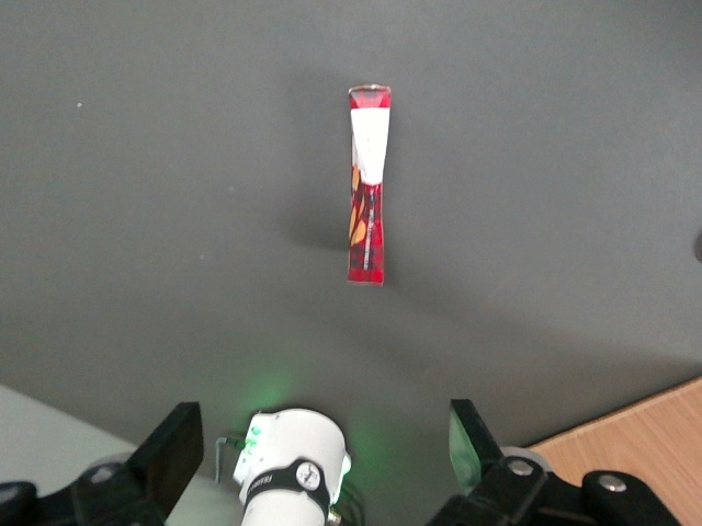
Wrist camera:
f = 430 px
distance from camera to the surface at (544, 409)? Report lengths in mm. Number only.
674
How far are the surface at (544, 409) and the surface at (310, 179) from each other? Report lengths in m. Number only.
0.510
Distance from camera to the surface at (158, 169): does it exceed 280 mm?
Yes.
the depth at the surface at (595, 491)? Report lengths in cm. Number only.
9.3
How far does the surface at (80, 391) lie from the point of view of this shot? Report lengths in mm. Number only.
724
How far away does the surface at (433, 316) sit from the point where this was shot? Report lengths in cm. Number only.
61.9
